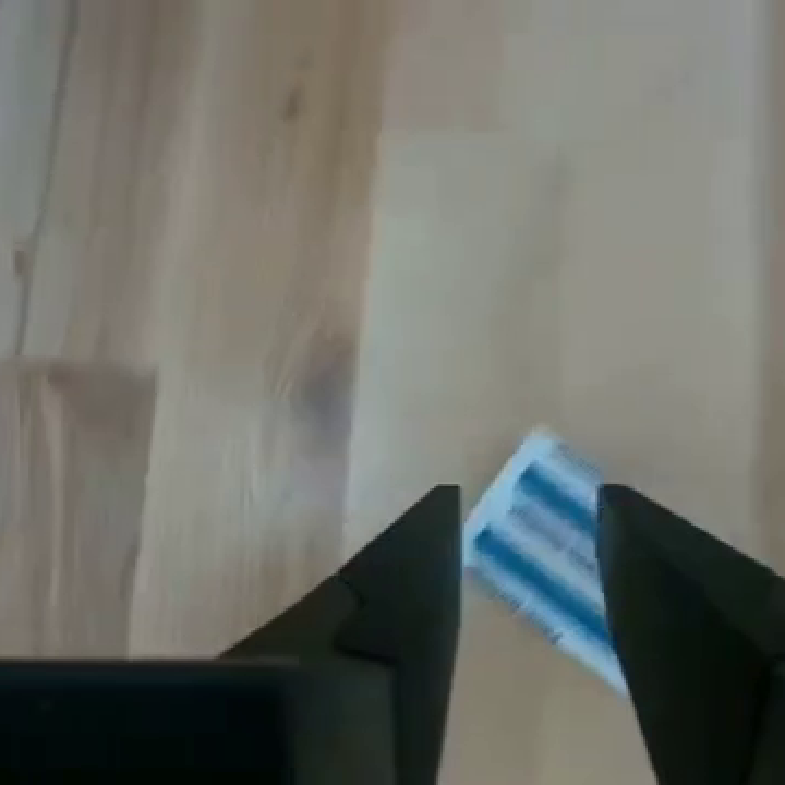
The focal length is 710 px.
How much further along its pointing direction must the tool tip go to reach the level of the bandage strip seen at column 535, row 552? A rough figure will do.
3 cm.
